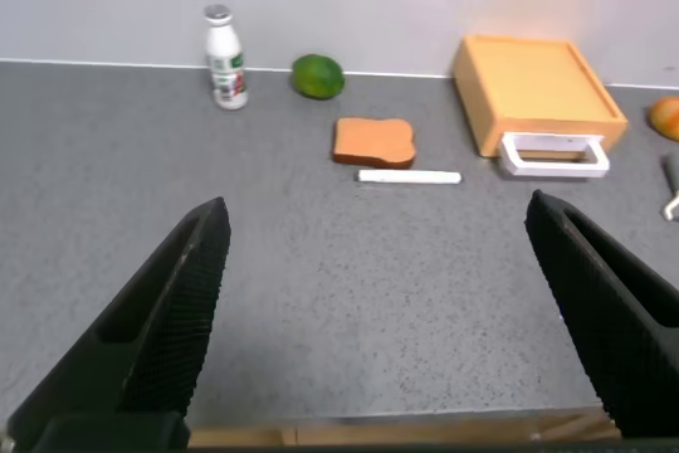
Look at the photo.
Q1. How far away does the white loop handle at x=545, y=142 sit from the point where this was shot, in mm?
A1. The depth of the white loop handle at x=545, y=142 is 583 mm.

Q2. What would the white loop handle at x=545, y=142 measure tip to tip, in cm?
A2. Judging from the image, the white loop handle at x=545, y=142 is about 15.0 cm long.

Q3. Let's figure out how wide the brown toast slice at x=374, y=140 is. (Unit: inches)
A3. In reality, the brown toast slice at x=374, y=140 is 4.4 in wide.

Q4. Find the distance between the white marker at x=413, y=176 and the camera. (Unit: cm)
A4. From the viewpoint of this photo, the white marker at x=413, y=176 is 56.1 cm away.

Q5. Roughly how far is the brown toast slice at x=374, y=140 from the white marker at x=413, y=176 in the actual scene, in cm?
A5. Taking depth into account, the brown toast slice at x=374, y=140 and the white marker at x=413, y=176 are 7.9 cm apart.

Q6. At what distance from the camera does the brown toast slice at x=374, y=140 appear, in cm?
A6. From the lens, the brown toast slice at x=374, y=140 is about 58.5 cm away.

